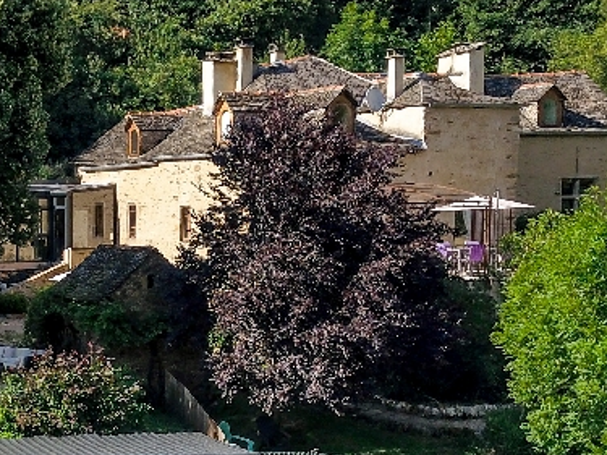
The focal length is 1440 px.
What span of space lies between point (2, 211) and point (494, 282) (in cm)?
1511

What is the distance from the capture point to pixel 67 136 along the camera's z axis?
204 ft

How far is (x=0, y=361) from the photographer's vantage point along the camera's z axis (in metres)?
35.8

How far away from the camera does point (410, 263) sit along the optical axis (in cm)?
3356

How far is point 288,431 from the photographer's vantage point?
35634 mm

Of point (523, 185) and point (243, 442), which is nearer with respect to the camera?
point (243, 442)

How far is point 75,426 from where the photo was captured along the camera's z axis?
2958 centimetres

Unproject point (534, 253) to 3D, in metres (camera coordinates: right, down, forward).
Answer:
(4.26, 0.48, 26.54)

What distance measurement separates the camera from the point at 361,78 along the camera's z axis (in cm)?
5173

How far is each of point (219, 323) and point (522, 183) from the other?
1932cm

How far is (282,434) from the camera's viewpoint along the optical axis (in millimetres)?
35256

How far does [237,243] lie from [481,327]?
8.50 metres

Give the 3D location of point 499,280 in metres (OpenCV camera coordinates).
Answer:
(5.81, 1.59, 42.74)

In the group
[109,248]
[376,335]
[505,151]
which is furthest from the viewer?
[505,151]

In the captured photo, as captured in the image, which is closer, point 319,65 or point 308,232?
point 308,232

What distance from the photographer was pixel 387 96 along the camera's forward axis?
48603mm

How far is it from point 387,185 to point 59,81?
8830mm

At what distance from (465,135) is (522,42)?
2255 cm

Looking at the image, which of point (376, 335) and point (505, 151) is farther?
point (505, 151)

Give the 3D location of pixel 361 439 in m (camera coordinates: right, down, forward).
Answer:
(1.46, 5.30, 35.80)

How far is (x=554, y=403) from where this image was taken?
78.8 ft

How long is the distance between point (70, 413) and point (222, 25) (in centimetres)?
3756

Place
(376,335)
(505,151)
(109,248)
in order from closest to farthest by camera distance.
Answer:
(376,335) → (109,248) → (505,151)
